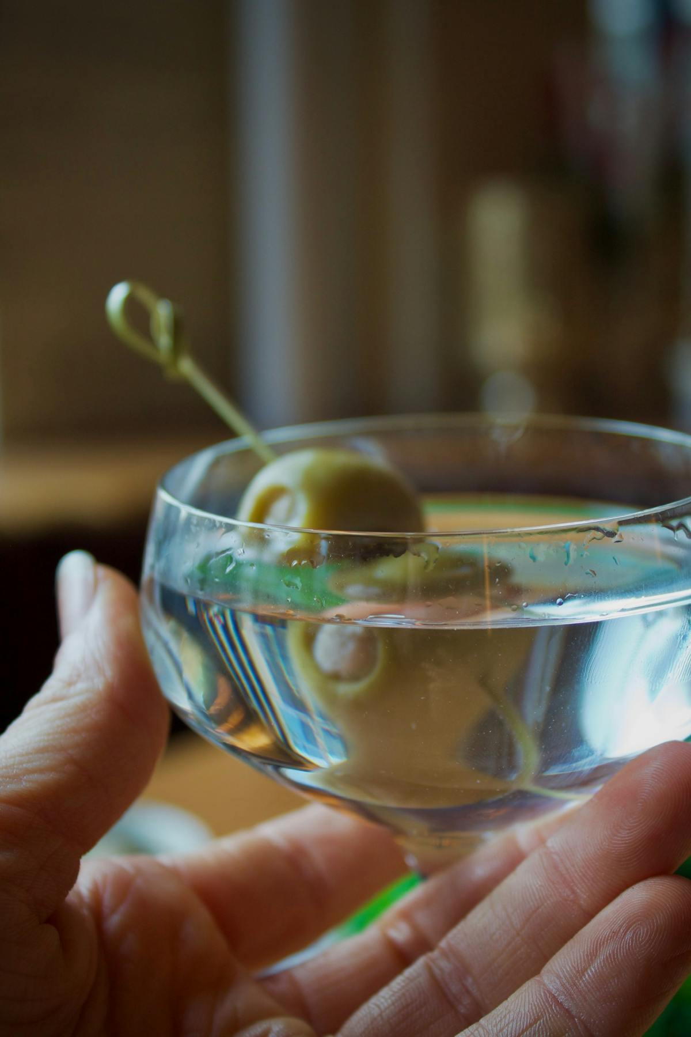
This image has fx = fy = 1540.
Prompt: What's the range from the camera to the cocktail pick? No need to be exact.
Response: ~0.22 m

